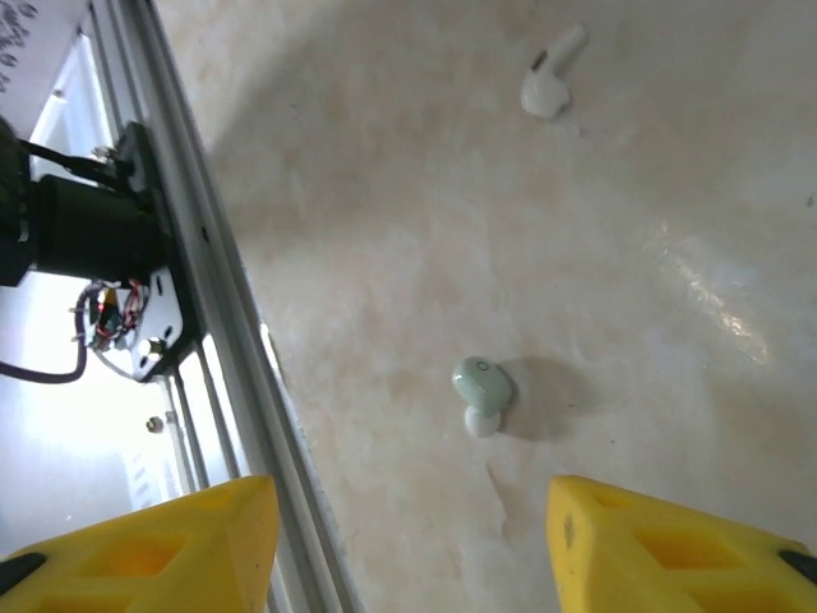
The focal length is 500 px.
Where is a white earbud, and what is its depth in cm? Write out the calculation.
Location: (549, 83)
Edge pixels: (539, 118), (561, 34)
Size in pixels = sqrt((561 - 539)^2 + (118 - 34)^2) = 87 px
True size ≈ 3.1 cm
Distance = focal length * true size / size in pixels = 500 * 3.1 / 87 = 17.8 cm
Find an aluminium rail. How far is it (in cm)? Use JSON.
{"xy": [217, 319], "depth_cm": 30.0}
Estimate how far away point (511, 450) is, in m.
0.174
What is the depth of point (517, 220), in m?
0.183
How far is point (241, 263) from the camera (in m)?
0.290
